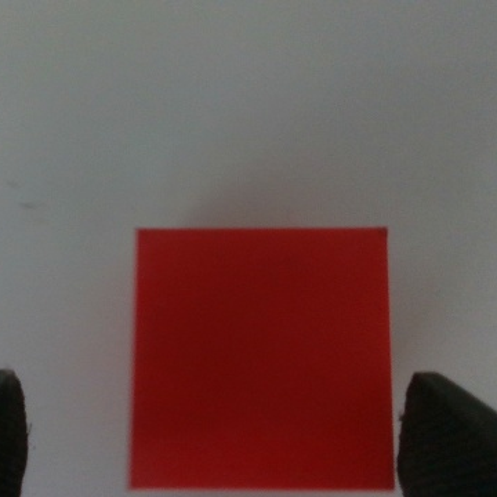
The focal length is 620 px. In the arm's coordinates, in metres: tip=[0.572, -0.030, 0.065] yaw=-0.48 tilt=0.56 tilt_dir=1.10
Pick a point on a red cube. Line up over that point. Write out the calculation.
Red cube: pixel (260, 355)
Spot straight below the gripper: (208, 420)
Gap right in the image ≈ 0.011 m
Gap up in the image ≈ 0.012 m
Image right, in the arm's axes = (cos(yaw), sin(yaw)) = (cos(-0.48), sin(-0.48)) = (0.887, -0.462)
Image up, in the arm's axes = (-sin(yaw), cos(yaw)) = (0.462, 0.887)
Move = gap right * image right + gap up * image up = 0.011 * (0.887, -0.462) + 0.012 * (0.462, 0.887) = (0.015, 0.006) m
New position = tip + move = (0.572, -0.030) + (0.015, 0.006) = (0.587, -0.024) m
Distance to move = sqrt(0.015^2 + 0.006^2) = 0.016 m
Already lined up (within 0.02 m)? 0.016 < 0.02, so yes
